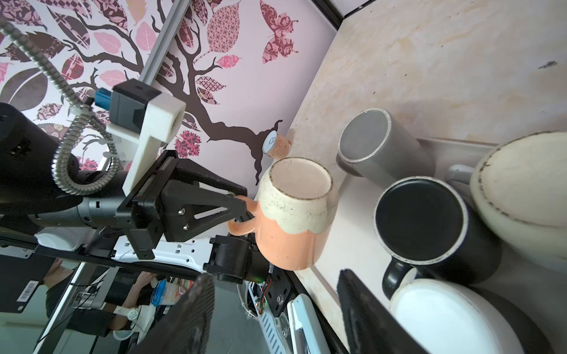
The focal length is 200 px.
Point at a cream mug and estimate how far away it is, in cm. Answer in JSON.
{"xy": [294, 209], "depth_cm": 18.3}
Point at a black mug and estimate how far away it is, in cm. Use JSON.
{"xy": [436, 237], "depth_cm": 16.9}
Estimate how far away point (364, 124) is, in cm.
26.4
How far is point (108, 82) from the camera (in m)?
0.537
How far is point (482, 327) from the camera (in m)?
0.126
